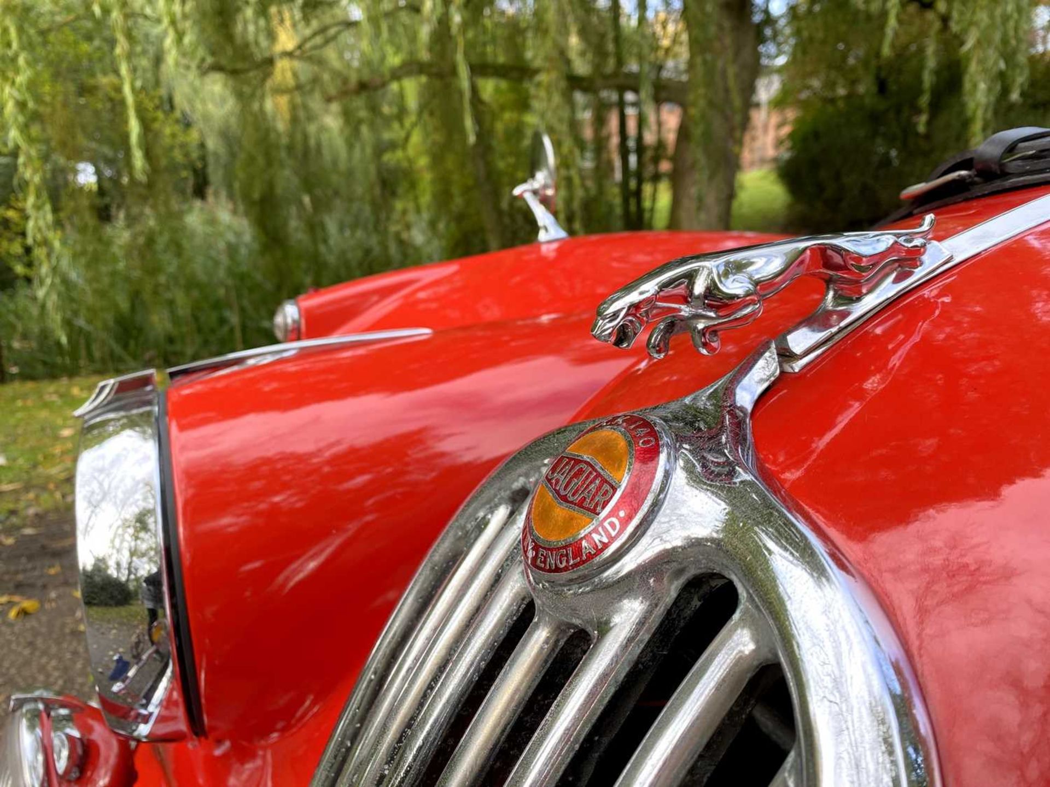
What's the range from the camera to the spot at pixel 1002,663?
40.5 cm
How far off is the chrome headlight surround seen at 132,565 from whoever took this picture?
57.4 cm
I'd like to know the distance between the chrome headlight surround seen at 132,565 and the chrome leaping jaguar hood ornament seen at 748,282.
32.0 cm
How far does the spot at pixel 949,516 sit from the spot at pixel 1002,663?
5.3 cm
Find the depth of the chrome leaping jaguar hood ornament seen at 748,282.
45.3 cm
Where along the depth axis is the spot at pixel 864,530, counting from the camera?
43.2 cm
Can you tell if the spot at pixel 262,576 is closer to the camera than the spot at pixel 949,516?
no
